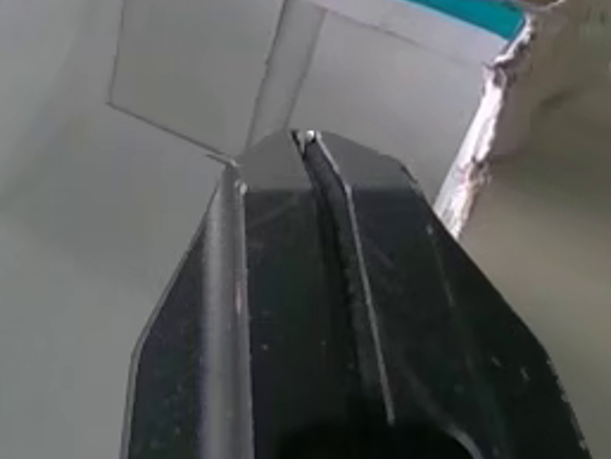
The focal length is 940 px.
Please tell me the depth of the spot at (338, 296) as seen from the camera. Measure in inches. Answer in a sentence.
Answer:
Measured from the camera, the spot at (338, 296) is 2.6 inches away.
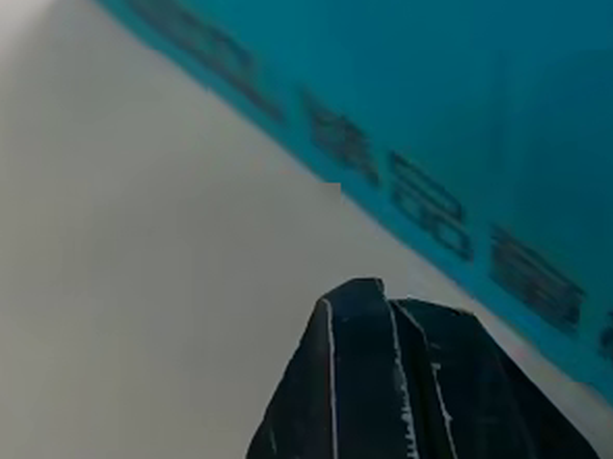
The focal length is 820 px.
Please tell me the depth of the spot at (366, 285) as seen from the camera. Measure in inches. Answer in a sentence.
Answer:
Measured from the camera, the spot at (366, 285) is 3.4 inches away.
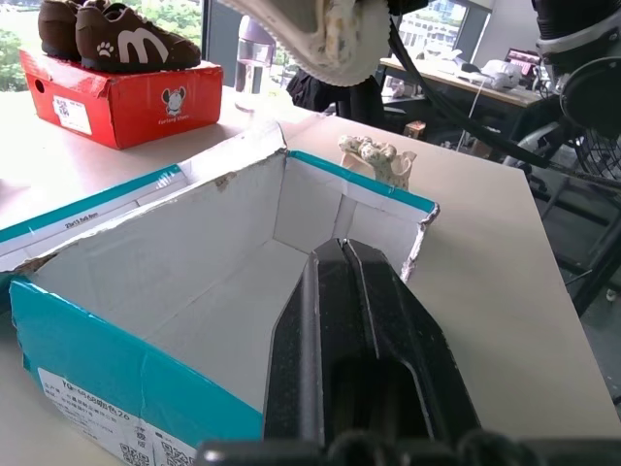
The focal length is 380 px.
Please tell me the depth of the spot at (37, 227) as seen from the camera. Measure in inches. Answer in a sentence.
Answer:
Measured from the camera, the spot at (37, 227) is 9.6 inches away.
